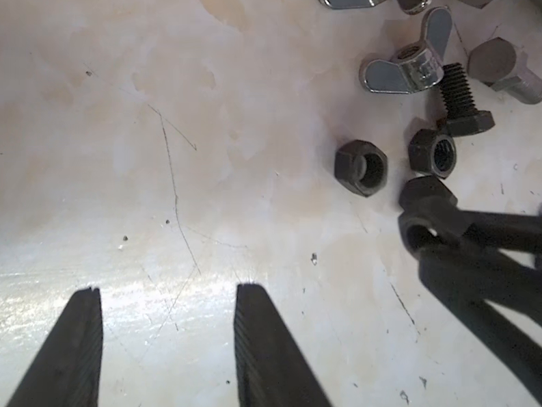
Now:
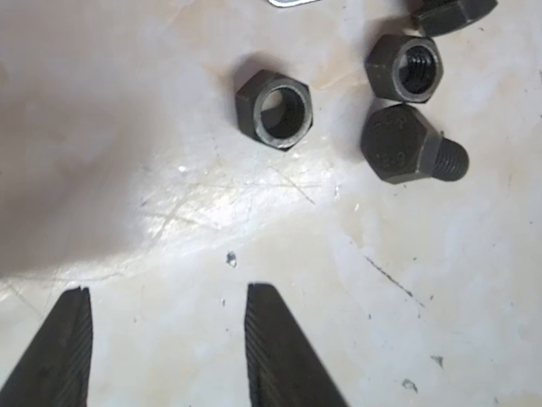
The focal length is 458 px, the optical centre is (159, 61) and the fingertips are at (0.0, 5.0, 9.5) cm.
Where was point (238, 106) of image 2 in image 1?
[338, 153]
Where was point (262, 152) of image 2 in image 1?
[343, 187]
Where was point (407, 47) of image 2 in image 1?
[439, 138]
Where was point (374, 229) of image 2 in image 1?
[399, 264]
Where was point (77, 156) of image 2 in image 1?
[241, 152]
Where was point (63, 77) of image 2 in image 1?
[245, 96]
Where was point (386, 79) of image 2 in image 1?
[425, 156]
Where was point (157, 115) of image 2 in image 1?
[290, 140]
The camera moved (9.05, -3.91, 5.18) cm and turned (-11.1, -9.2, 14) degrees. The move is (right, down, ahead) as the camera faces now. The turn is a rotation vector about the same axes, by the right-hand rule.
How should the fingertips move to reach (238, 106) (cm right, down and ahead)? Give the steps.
Same point in image 1: (338, 153)
Lens distortion: small
Corrected for the turn = (338, 153) rotated by (11.1, 9.2, -14) degrees = (434, 9)
Shift in x = 434 - 238 = 196 px
Pixels from centre = 434 - 159 = 275 px
Depth = (focal length * move right - pixels from centre * move ahead) / shift = (458 * 9.05 - 275 * 5.18) / 196 = (4144.9 - 1424.5) / 196 = 2720.4 / 196 = 13.9 cm
Right of the camera = (x - centre x) * depth / focal length = (238 - 159) * 13.9 / 458 = 2.4 cm
Down from the camera = (y - centre y) * depth / focal length = (106 - 61) * 13.9 / 458 = 1.4 cm
From the fingertips = (right, down, depth) - fingertips = (2.4, 1.4, 13.9) - (0.0, 5.0, 9.5) = (2.4, -3.6, 4.4) cm
Is that point where the fingertips would close? no
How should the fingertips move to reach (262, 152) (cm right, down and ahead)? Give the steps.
Same point in image 1: (343, 187)
Lens distortion: small
Corrected for the turn = (343, 187) rotated by (11.1, 9.2, -14) degrees = (445, 43)
Shift in x = 445 - 262 = 183 px
Pixels from centre = 445 - 159 = 286 px
Depth = (focal length * move right - pixels from centre * move ahead) / shift = (458 * 9.05 - 286 * 5.18) / 183 = (4144.9 - 1481.48) / 183 = 2663.42 / 183 = 14.6 cm
Right of the camera ≈ 3.2 cm
Down from the camera ≈ 2.7 cm
From the fingertips = (right, down, depth) - fingertips = (3.2, 2.7, 14.6) - (0.0, 5.0, 9.5) = (3.2, -2.3, 5.1) cm
Is that point where the fingertips would close? no
